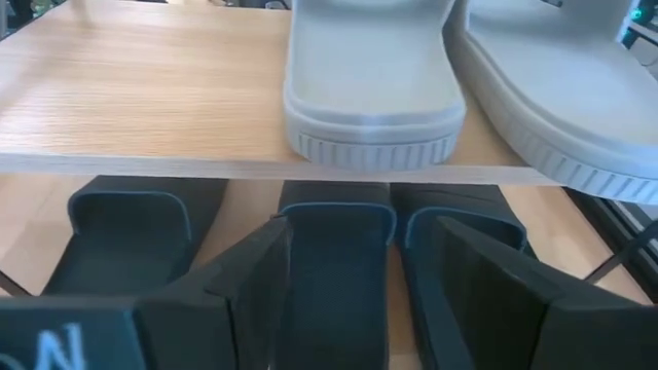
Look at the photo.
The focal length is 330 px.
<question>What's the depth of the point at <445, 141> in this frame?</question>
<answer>Maybe 140 millimetres.</answer>
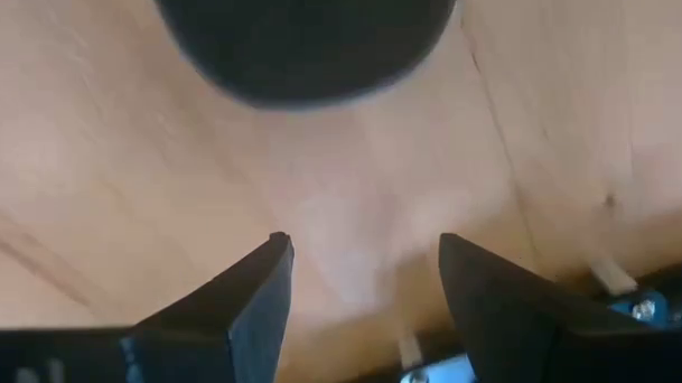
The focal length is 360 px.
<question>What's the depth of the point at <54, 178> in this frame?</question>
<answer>Maybe 139 millimetres.</answer>
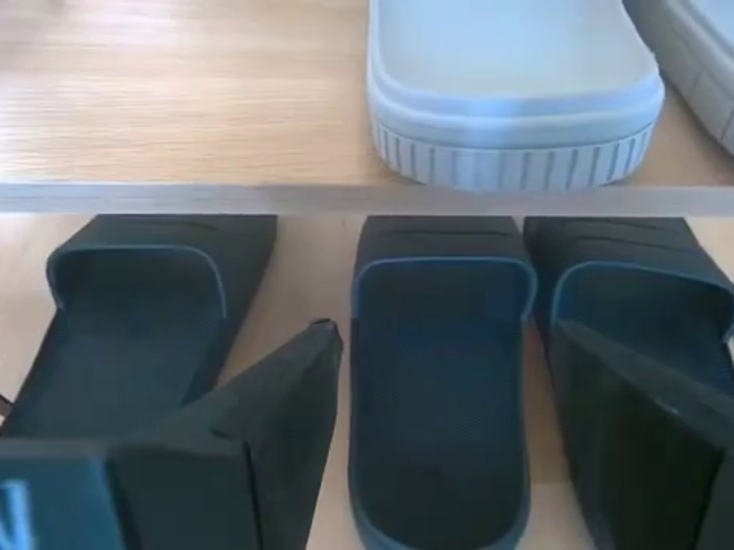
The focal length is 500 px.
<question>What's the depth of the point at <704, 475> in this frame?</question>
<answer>Maybe 57 millimetres.</answer>
